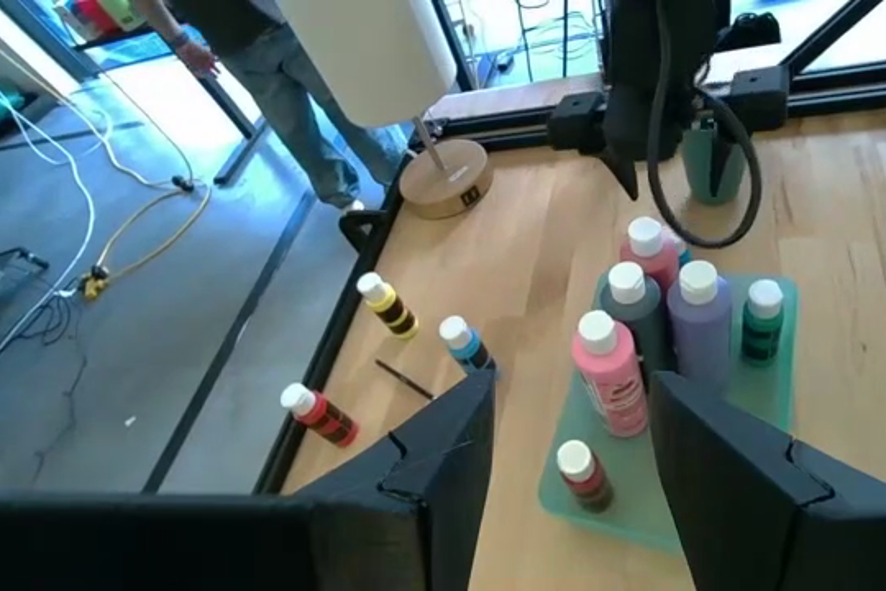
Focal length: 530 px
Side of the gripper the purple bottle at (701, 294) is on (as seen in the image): right
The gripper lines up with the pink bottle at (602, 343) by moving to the right.
